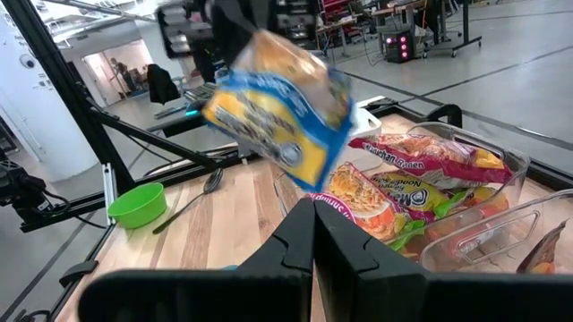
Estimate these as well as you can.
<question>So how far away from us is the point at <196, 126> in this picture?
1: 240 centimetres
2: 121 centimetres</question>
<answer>2</answer>
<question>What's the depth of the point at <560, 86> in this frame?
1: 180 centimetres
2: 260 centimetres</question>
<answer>2</answer>
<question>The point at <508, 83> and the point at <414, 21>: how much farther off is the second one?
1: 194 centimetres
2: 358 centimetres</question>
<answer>1</answer>
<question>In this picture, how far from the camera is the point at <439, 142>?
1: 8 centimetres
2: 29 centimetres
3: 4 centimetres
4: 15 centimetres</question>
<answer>2</answer>
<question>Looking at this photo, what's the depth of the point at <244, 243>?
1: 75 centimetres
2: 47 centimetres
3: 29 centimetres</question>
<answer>2</answer>
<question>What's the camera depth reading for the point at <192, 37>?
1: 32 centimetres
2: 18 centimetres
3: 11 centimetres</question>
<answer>1</answer>
